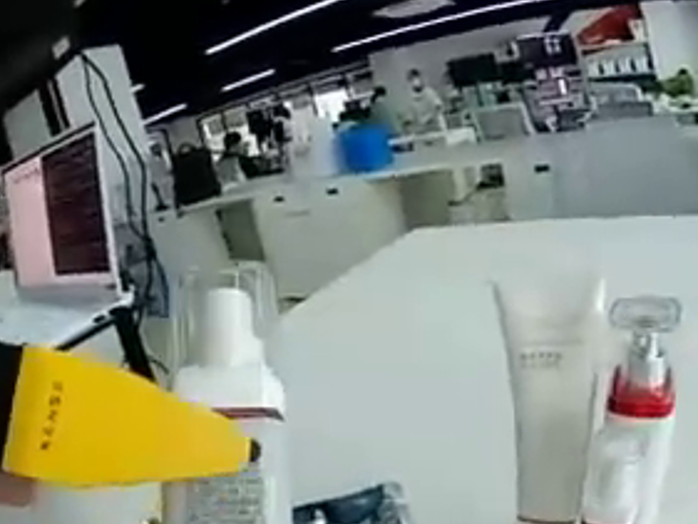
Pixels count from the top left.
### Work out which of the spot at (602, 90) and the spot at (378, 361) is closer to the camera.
the spot at (378, 361)

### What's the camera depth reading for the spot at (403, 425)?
472 mm

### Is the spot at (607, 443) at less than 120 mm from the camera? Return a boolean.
false

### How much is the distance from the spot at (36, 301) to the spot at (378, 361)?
548 mm

